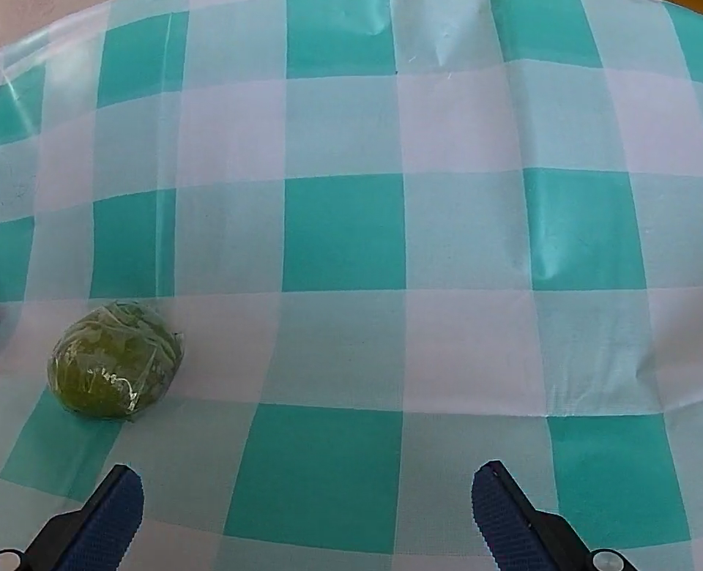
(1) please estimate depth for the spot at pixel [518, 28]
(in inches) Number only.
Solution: 7.7
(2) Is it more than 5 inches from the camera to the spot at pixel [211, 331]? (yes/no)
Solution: yes
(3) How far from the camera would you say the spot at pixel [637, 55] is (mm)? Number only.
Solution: 183
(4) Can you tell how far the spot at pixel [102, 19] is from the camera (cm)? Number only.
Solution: 22.1
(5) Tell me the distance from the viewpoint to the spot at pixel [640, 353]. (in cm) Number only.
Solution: 16.8
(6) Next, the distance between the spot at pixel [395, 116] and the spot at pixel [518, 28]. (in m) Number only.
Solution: 0.084
